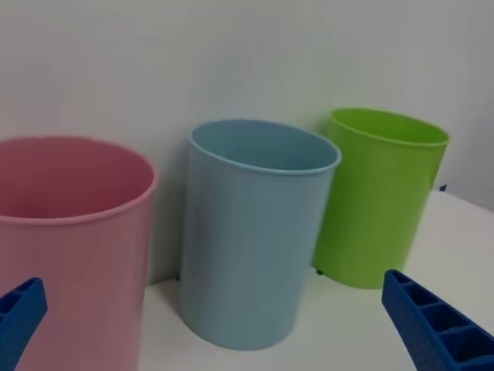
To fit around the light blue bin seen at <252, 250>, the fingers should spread 15 cm.
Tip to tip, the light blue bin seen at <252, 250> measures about 27 cm.
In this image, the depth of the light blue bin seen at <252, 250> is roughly 45 cm.
